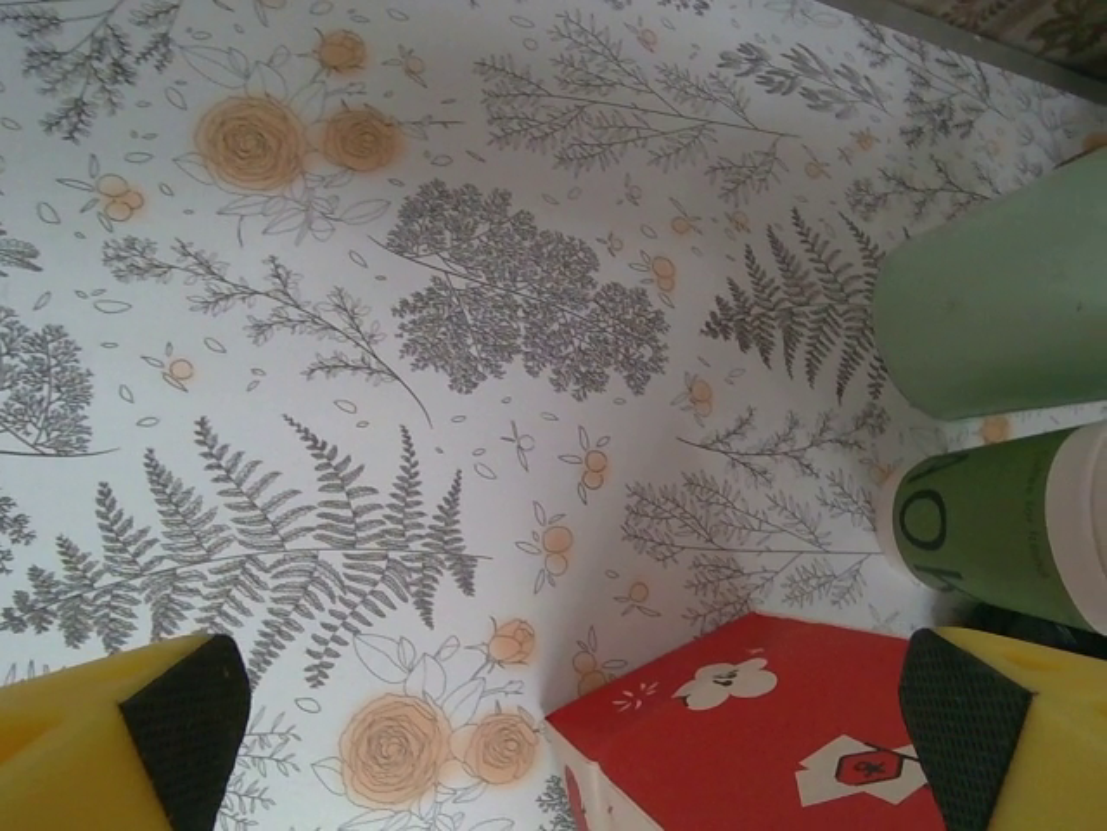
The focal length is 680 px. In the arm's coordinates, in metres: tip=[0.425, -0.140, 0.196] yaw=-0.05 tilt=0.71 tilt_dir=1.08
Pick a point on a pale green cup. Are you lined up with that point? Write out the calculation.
Pale green cup: pixel (1005, 303)
Spot straight below the gripper: (412, 586)
Error right in the picture ≈ 0.233 m
Error up in the picture ≈ 0.112 m
Picture right, in the arm's axes = (cos(yaw), sin(yaw)) = (cos(-0.05), sin(-0.05)) = (0.999, -0.050)
Picture up, in the arm's axes = (-sin(yaw), cos(yaw)) = (0.050, 0.999)
Move = error right * picture right + error up * picture up = 0.233 * (0.999, -0.050) + 0.112 * (0.050, 0.999) = (0.238, 0.100) m
Goal = tip + move = (0.425, -0.140) + (0.238, 0.100) = (0.663, -0.040) m
Distance to move = sqrt(0.238^2 + 0.100^2) = 0.258 m
Lined up (within 0.02 m)? 0.258 >= 0.02, so no
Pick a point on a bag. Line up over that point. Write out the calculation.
Bag: pixel (761, 729)
Spot straight below the gripper: (412, 586)
Error right in the picture ≈ 0.088 m
Error up in the picture ≈ -0.038 m
Picture right, in the arm's axes = (cos(yaw), sin(yaw)) = (cos(-0.05), sin(-0.05)) = (0.999, -0.050)
Picture up, in the arm's axes = (-sin(yaw), cos(yaw)) = (0.050, 0.999)
Move = error right * picture right + error up * picture up = 0.088 * (0.999, -0.050) + (-0.038) * (0.050, 0.999) = (0.086, -0.042) m
Goal = tip + move = (0.425, -0.140) + (0.086, -0.042) = (0.511, -0.182) m
Distance to move = sqrt(0.086^2 + (-0.042)^2) = 0.096 m
Lined up before the move (within 0.02 m)? 0.096 >= 0.02, so no
